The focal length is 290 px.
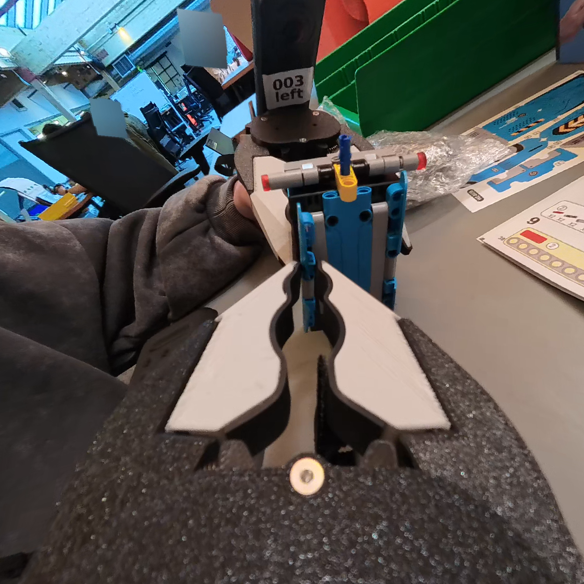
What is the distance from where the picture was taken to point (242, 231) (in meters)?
0.32

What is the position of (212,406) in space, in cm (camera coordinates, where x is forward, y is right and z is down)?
(6.9, -1.9, 2.7)

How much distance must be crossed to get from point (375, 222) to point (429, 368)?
0.08 metres

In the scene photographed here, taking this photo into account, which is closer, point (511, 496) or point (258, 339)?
point (511, 496)

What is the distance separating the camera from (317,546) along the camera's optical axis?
43 mm

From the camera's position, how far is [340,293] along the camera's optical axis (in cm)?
10.7

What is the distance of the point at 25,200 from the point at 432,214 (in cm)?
495.5

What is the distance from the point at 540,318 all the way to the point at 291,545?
0.588 feet

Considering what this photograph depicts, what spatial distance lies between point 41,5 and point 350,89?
7.25 meters

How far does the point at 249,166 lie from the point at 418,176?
144 mm

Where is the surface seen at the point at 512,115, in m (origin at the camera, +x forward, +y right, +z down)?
(0.279, 0.227, -0.181)

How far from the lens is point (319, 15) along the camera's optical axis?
0.18 m

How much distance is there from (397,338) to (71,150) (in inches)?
52.06

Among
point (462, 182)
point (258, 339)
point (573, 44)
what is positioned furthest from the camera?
point (573, 44)

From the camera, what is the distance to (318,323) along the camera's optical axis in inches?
6.59

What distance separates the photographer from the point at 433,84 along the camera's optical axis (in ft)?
1.04

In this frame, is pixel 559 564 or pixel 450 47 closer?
pixel 559 564

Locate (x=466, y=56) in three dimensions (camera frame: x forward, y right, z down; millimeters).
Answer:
(305, 194, -261)

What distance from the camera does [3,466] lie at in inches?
9.21

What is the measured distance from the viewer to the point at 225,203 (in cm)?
30.9

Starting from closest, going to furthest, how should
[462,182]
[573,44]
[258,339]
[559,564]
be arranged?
[559,564], [258,339], [462,182], [573,44]

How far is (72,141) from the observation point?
105.3 centimetres
